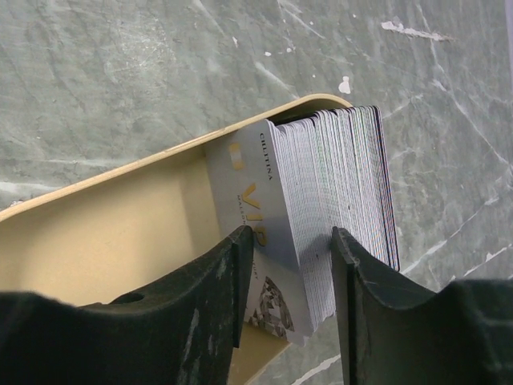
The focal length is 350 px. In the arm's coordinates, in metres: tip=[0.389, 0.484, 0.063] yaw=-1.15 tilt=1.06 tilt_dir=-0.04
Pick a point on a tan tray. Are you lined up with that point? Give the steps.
Tan tray: pixel (75, 246)
Where the gripper would land, going straight down: (291, 234)
Gap right in the image: about -0.075 m
Gap up in the image: about -0.005 m
Image right, in the arm's axes = (cos(yaw), sin(yaw)) = (cos(-1.15), sin(-1.15)) = (0.408, -0.913)
Image up, in the arm's axes = (-sin(yaw), cos(yaw)) = (0.913, 0.408)
Move = gap right * image right + gap up * image up = -0.075 * (0.408, -0.913) + (-0.005) * (0.913, 0.408) = (-0.035, 0.066) m
Goal = tip + move = (0.389, 0.484) + (-0.035, 0.066) = (0.354, 0.550) m
Distance to move = sqrt((-0.035)^2 + 0.066^2) = 0.075 m
Lined up (within 0.02 m)? 0.075 >= 0.02, so no
